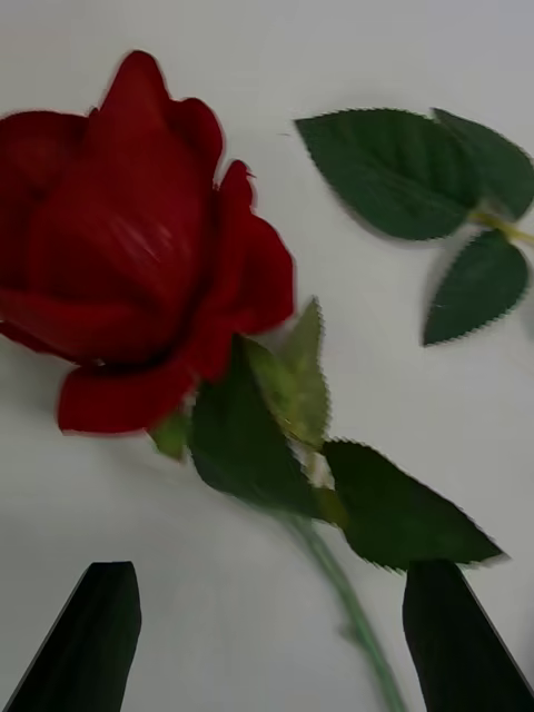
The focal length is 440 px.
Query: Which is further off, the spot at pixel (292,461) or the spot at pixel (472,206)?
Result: spot at pixel (472,206)
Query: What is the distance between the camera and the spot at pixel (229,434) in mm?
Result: 121
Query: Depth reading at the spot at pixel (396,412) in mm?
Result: 174
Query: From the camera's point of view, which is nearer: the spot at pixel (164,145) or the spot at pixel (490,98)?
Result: spot at pixel (164,145)
